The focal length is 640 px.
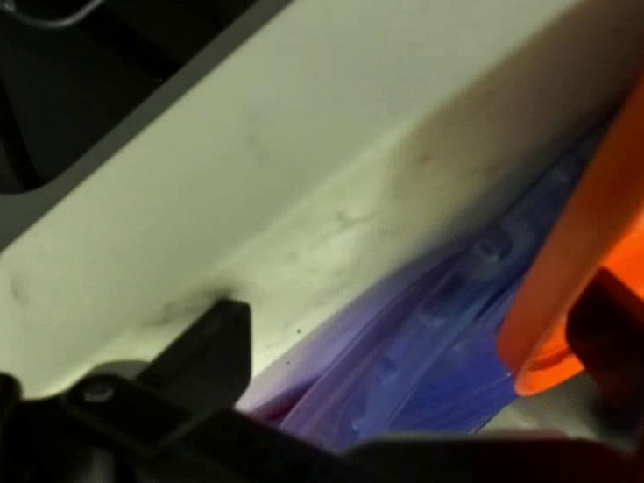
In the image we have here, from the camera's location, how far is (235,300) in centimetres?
14.3

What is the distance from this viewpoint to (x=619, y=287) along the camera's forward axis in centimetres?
15.1

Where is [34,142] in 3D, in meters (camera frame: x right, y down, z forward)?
(-0.130, -0.045, 0.281)

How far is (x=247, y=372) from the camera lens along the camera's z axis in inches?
5.85

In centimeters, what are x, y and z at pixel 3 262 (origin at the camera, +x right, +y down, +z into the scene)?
(-8.0, 0.5, 15.7)

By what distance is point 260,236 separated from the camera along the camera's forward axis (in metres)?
0.13

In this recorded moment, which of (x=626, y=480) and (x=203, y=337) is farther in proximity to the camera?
(x=203, y=337)

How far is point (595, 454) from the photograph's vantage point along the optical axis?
0.10m

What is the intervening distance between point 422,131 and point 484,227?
0.187 ft

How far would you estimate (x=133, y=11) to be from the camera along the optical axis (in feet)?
0.96

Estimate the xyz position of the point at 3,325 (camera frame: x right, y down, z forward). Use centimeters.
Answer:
(-7.8, 2.1, 15.3)

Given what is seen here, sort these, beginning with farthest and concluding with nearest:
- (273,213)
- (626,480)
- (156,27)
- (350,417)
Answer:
(156,27), (350,417), (273,213), (626,480)

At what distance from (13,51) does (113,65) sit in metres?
0.06

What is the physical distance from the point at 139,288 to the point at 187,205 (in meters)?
0.02

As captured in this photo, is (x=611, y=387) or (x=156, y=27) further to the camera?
(x=156, y=27)

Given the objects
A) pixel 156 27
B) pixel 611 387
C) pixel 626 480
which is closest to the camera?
pixel 626 480

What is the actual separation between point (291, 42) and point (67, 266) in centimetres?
7.3

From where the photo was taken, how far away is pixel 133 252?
140 mm

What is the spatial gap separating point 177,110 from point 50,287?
0.05m

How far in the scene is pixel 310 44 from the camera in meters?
0.13

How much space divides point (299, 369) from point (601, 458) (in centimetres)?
11.3

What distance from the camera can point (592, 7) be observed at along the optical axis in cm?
11.4

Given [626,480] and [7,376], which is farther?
[7,376]
